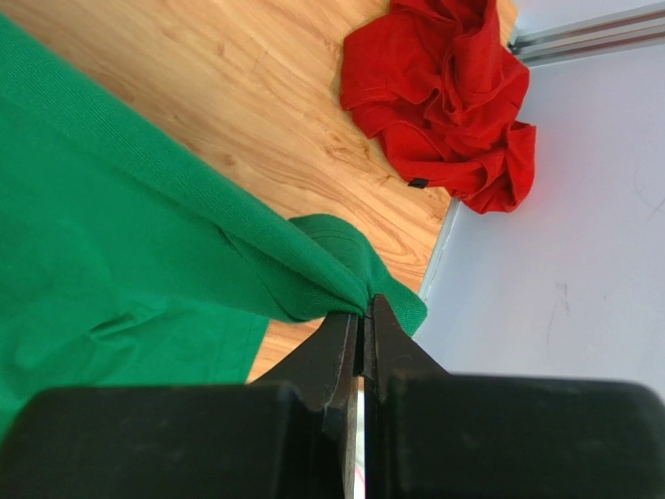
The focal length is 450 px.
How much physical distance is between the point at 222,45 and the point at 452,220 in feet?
1.12

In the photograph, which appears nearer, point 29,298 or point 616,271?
point 29,298

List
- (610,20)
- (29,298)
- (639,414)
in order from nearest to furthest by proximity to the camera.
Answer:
(639,414), (29,298), (610,20)

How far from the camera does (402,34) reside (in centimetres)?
41.2

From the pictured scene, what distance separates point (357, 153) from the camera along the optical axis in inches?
17.18

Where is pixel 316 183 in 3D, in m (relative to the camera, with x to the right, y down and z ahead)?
(-0.014, -0.061, 0.415)

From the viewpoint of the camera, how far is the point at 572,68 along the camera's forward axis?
53.2cm

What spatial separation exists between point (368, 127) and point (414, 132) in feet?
0.18

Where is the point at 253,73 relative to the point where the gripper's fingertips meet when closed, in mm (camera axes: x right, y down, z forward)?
(-72, -159, 215)

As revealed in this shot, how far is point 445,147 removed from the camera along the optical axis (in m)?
0.47

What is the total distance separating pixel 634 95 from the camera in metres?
0.46

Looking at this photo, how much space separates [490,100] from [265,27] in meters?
0.24

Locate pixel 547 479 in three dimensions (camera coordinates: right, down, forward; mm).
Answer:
(14, 15, 29)

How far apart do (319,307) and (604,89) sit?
51.4 cm

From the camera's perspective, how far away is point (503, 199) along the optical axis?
0.51 m

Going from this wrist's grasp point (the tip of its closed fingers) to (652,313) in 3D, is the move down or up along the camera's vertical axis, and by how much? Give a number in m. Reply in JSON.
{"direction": "down", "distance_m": 0.042}

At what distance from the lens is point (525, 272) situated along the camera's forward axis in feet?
1.62

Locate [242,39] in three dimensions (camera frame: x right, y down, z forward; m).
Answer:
(-0.070, -0.166, 0.355)

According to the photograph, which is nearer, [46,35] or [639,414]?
[639,414]

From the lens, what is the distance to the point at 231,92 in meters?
0.36

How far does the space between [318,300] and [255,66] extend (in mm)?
281

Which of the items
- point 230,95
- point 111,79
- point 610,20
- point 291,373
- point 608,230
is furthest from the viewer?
point 610,20

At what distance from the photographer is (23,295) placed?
283mm

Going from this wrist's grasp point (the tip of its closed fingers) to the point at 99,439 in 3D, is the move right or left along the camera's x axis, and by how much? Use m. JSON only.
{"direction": "left", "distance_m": 0.025}

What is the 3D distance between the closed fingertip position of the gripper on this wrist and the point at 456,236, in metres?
0.45

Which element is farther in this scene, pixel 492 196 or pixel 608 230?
pixel 492 196

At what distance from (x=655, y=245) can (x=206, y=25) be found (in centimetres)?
43.8
